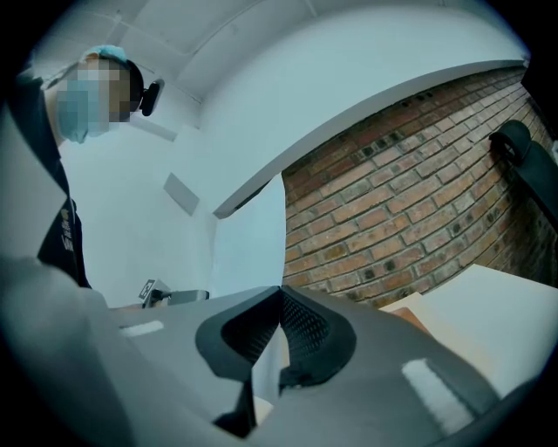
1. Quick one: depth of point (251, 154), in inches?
21.1 in
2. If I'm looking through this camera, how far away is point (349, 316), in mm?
58 mm
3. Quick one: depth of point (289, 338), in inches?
3.3 in
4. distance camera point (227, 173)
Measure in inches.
24.0 in
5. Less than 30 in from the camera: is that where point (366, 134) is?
Yes
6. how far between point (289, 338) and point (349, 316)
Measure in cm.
5.7 cm
